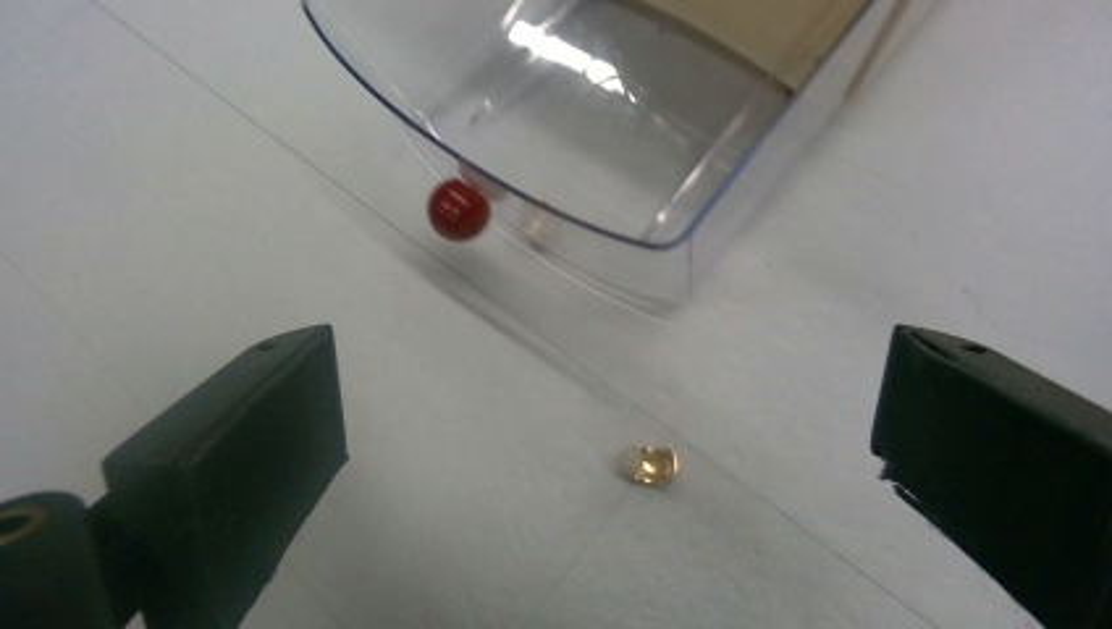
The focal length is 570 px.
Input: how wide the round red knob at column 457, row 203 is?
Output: 1.6 cm
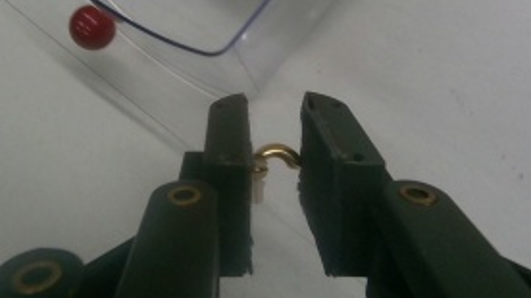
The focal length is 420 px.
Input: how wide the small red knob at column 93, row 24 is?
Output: 1.6 cm
